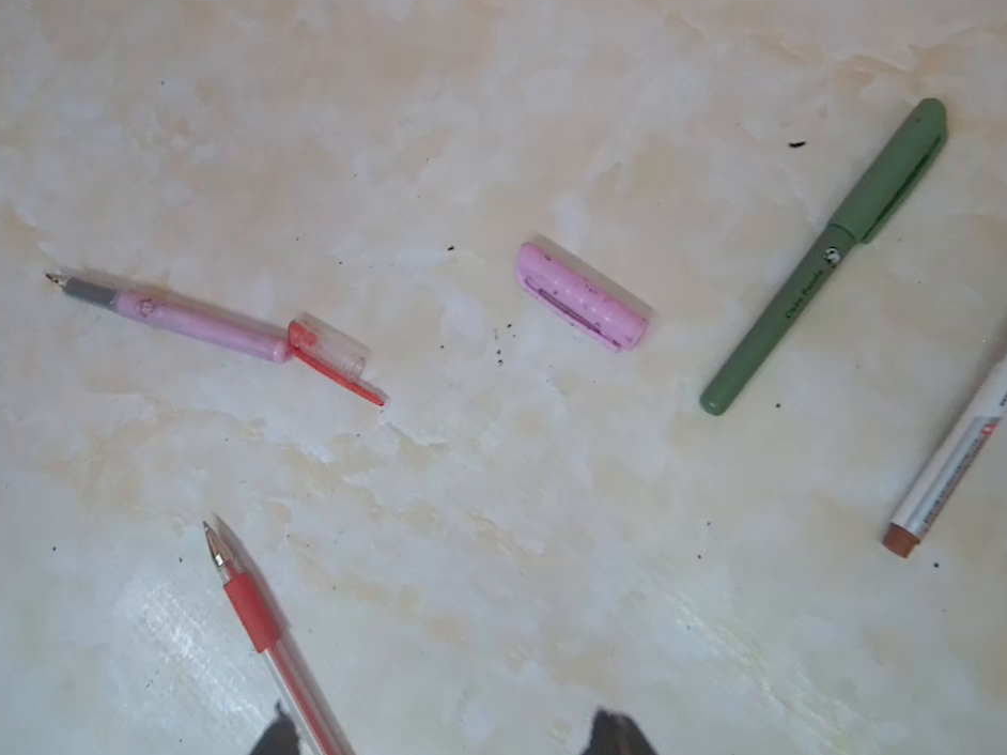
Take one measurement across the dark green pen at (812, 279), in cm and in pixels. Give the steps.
True size ~ 13.7 cm
Edges: (711, 413), (944, 108)
Apparent size = sqrt((944 - 711)**2 + (413 - 108)**2) = 384 px
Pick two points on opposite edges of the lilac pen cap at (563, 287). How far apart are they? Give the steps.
True size ~ 5.6 cm
Edges: (518, 256), (638, 340)
Apparent size = sqrt((638 - 518)**2 + (340 - 256)**2) = 146 px
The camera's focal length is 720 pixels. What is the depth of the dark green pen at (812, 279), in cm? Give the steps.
Distance = focal length * true size / apparent size = 720 * 13.7 / 384 = 25.7 cm
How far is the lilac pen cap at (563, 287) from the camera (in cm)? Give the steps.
Distance = focal length * true size / apparent size = 720 * 5.6 / 146 = 27.6 cm
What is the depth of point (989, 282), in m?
0.267
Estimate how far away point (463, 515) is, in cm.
28.7
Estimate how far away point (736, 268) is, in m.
0.284
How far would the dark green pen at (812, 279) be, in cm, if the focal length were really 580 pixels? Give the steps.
Distance = focal length * true size / apparent size = 580 * 13.7 / 384 = 20.7 cm
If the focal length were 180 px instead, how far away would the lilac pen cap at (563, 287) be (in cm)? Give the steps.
Distance = focal length * true size / apparent size = 180 * 5.6 / 146 = 6.9 cm
